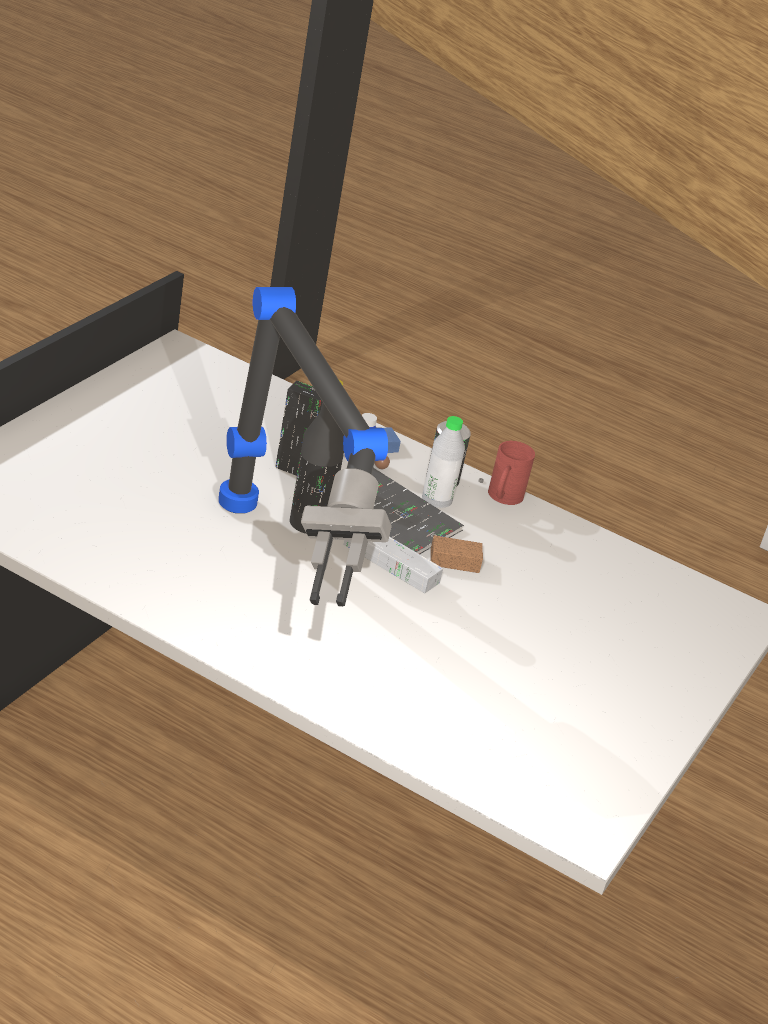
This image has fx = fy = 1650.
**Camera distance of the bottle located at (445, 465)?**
10.2 ft

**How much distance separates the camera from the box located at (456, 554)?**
9.8 ft

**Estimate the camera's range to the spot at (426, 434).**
15.8 ft

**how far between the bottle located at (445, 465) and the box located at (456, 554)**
0.7 ft

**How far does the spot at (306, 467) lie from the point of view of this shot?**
9.6 ft

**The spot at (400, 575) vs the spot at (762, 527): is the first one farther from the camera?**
no

